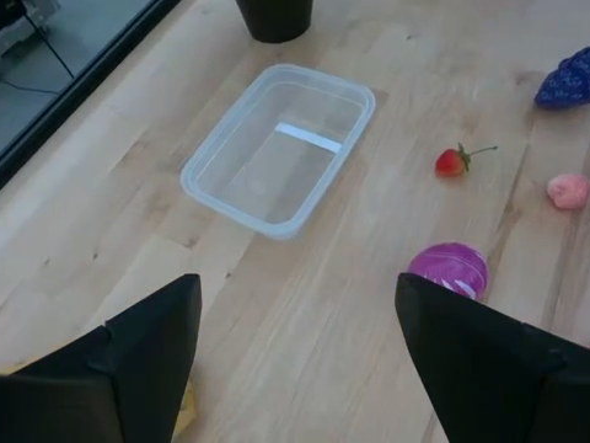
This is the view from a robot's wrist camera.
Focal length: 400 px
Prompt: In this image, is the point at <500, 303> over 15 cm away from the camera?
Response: Yes

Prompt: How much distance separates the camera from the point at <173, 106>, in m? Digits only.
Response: 0.467

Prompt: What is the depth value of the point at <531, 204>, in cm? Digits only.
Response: 35.6

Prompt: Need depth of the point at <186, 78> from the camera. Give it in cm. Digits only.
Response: 49.0

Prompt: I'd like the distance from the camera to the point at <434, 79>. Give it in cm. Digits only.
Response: 44.2

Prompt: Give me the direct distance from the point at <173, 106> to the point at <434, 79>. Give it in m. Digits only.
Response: 0.297

